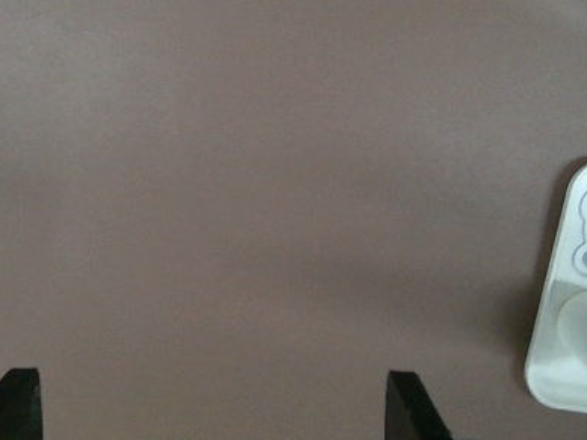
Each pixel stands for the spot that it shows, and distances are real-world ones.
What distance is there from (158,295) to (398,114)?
0.254 meters

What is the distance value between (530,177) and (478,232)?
0.063 meters

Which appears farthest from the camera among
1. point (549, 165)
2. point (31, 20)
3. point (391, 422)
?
point (549, 165)

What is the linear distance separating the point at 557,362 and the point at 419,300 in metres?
0.132

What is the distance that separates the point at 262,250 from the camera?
1.639 ft

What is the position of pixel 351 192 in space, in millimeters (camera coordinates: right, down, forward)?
(48, -24, 498)

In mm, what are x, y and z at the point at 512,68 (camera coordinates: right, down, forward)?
(181, -127, 494)

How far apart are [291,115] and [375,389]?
250mm

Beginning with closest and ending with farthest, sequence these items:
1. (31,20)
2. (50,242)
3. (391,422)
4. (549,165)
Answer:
1. (391,422)
2. (31,20)
3. (50,242)
4. (549,165)

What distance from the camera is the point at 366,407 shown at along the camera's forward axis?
53.3cm

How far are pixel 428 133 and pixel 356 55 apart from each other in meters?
0.090

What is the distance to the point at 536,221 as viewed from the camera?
0.519 m

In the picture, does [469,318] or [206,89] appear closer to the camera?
[206,89]

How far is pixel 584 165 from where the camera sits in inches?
20.19

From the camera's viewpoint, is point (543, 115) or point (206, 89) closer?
point (206, 89)

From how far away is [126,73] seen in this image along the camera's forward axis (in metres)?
0.463

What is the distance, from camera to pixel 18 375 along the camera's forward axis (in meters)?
0.142

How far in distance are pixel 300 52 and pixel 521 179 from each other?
0.710 ft

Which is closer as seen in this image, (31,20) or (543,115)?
(31,20)

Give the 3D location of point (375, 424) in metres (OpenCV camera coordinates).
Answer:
(0.072, 0.180, 0.537)

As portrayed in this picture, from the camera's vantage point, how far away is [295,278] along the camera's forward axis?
0.507 meters

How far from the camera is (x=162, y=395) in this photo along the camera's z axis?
0.513 metres

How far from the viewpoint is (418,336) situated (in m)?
0.526
